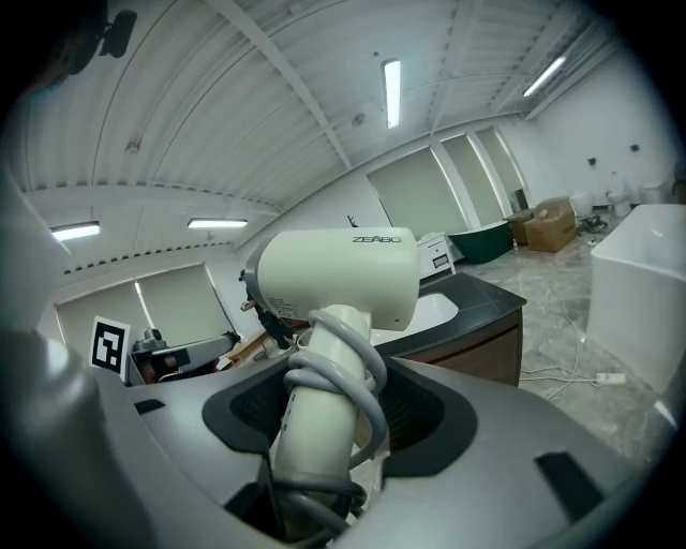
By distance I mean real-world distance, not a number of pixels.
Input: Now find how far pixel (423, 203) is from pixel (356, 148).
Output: 166.5 centimetres
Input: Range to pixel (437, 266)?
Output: 260.5 centimetres
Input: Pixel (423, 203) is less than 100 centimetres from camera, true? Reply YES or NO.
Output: NO
